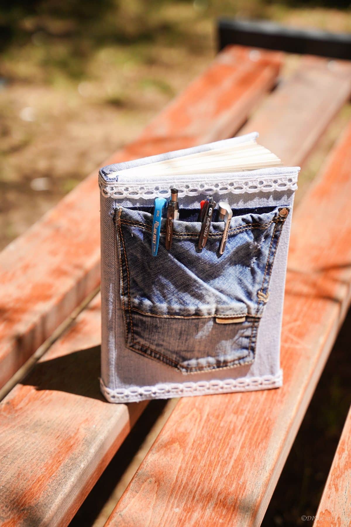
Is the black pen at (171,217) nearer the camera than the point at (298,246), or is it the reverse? the black pen at (171,217)
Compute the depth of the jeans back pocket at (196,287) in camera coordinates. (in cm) approx. 69.0 cm
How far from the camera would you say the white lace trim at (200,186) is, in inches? approx. 25.9 in
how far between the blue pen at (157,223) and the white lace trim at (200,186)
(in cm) approx. 5.1 cm
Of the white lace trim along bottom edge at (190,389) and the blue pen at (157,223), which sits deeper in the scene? the white lace trim along bottom edge
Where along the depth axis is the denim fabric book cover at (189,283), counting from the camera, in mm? approx. 686 mm
